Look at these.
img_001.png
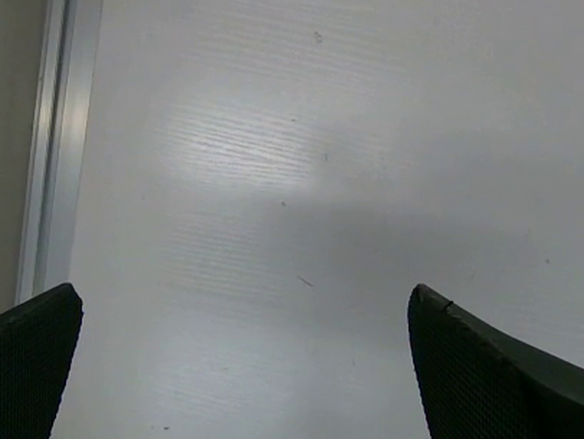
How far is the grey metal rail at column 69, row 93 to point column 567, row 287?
About 381 mm, straight-line.
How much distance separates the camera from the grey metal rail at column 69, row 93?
Roughly 413 mm from the viewpoint.
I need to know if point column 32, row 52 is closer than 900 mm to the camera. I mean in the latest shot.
Yep
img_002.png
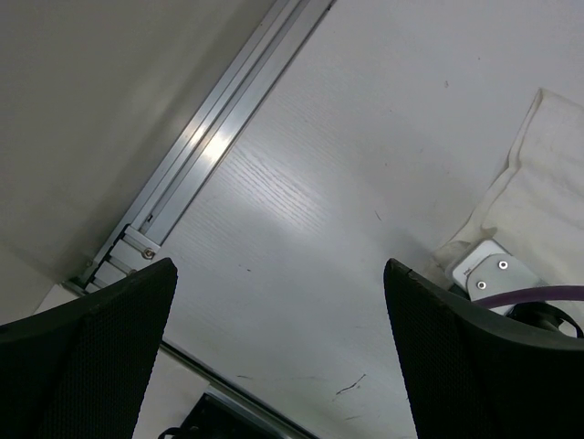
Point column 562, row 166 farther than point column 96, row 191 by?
by 89 mm
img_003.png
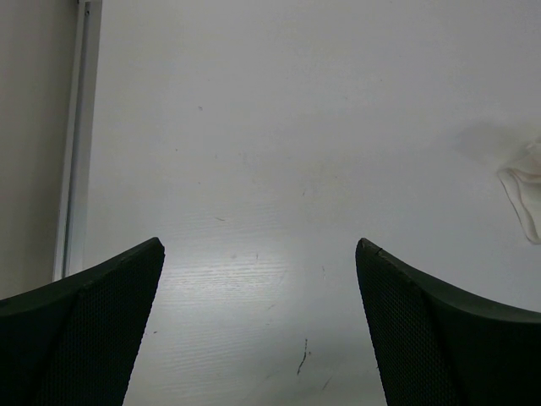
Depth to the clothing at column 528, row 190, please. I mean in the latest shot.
It's about 445 mm away.
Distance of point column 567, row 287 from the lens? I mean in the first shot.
It's 393 mm away.
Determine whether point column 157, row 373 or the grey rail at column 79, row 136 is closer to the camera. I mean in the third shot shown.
It looks like point column 157, row 373 is nearer.
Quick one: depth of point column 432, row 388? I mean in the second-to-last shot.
Approximately 95 mm.
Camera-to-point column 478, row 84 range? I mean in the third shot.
Point column 478, row 84 sits about 498 mm away.
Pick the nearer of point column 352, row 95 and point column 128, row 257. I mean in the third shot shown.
I'd say point column 128, row 257.
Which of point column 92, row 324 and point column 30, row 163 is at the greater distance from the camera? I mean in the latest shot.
Point column 30, row 163 lies farther out.
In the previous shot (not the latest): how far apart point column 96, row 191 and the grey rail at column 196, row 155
approx 110 mm
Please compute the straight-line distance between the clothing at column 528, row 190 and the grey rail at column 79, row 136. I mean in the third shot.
Approximately 635 mm.
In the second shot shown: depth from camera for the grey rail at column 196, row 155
Looks like 395 mm.
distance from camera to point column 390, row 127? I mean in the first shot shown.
I'd say 391 mm.
